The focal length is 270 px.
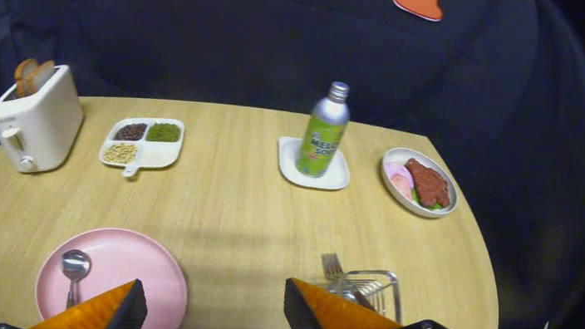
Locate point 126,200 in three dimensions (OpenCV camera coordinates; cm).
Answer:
(-25.5, 6.5, 36.4)

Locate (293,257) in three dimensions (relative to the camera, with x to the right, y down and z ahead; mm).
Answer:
(7, 149, 365)

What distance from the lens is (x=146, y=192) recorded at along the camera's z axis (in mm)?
387

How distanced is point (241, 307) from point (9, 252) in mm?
356

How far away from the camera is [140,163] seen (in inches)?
16.29

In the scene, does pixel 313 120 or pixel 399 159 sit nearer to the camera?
pixel 313 120

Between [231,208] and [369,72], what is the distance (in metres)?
0.550

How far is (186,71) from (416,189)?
2.130 ft

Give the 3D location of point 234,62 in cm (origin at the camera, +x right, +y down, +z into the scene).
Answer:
(-13.4, -30.3, 65.0)

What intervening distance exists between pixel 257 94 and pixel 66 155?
508mm

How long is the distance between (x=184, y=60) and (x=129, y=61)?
16.9 centimetres

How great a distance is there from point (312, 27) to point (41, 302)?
31.09 inches

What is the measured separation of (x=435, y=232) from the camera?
1.525 feet

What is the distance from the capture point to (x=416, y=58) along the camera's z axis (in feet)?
2.117

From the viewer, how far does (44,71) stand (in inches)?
12.31

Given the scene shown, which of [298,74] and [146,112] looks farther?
[298,74]

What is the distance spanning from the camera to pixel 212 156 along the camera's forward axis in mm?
494

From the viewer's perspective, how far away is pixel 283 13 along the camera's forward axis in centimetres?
56.0

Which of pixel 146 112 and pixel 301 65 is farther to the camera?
pixel 301 65

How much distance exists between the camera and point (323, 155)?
0.470 m

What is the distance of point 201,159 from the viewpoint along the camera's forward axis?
18.90 inches
